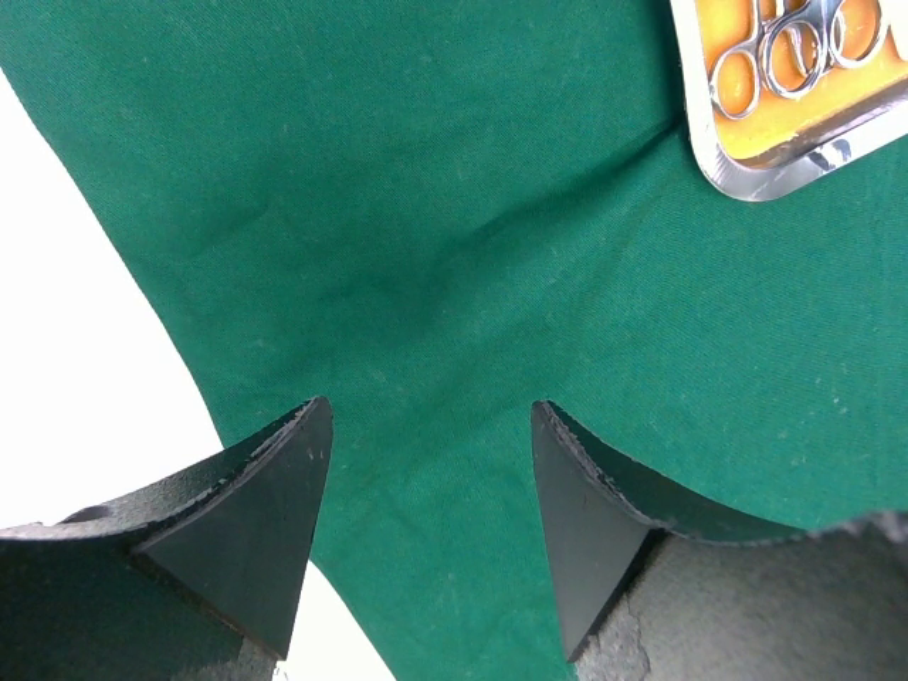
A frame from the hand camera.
the scissors side-to-side offset from the gripper axis:
right 11.0 centimeters
forward TCP travel left to the scissors:
12.6 centimeters
the green cloth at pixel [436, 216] depth along approach from the fingertips:
7.7 centimeters
